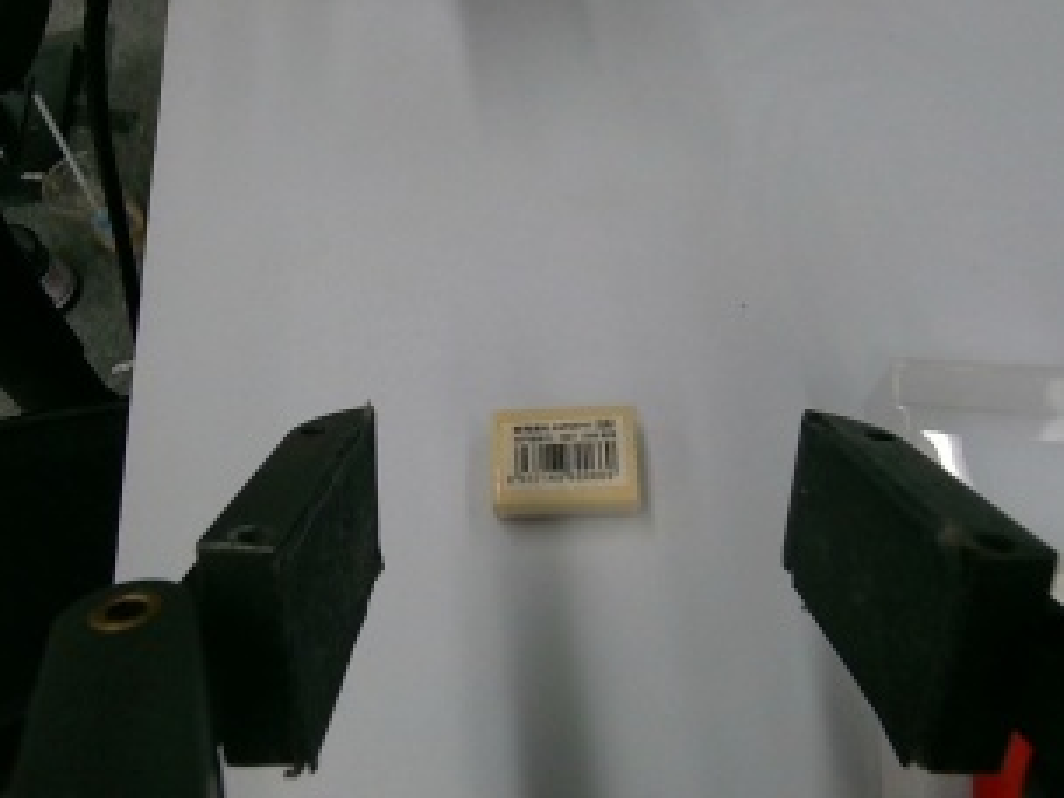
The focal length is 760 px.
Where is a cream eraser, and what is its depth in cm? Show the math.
Location: (565, 449)
Opposite edges: (495, 462), (638, 462)
Size in pixels = 638 - 495 = 143 px
True size ≈ 3.2 cm
Depth = focal length × true size / size in pixels = 760 × 3.2 / 143 = 17.0 cm
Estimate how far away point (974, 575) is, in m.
0.07
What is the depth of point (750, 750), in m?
0.15
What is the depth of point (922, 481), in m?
0.08
